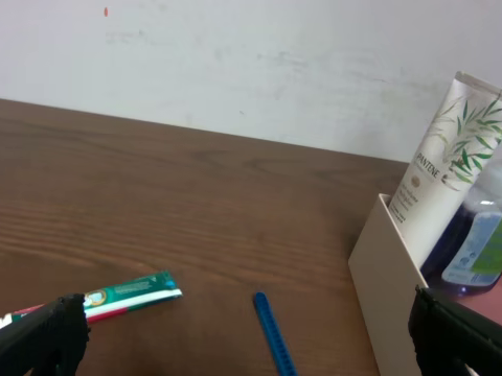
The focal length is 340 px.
[request] Suppose the arm on whichever side of the frame is closer handles the bottle at pixel <498, 215>. Is that the right-side arm? Format: JSON
[reply] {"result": "yes"}
[request] Suppose two copies of the bottle at pixel <498, 215> slid sideways at the same speed in opposite directions. Which way, right or left, is the one that exits the photo last going? Format: JSON
[reply] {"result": "left"}
[request] If the photo is cropped starting at the lower edge, would the bottle at pixel <498, 215> be removed before the tube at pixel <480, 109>? Format: JSON
[reply] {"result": "yes"}
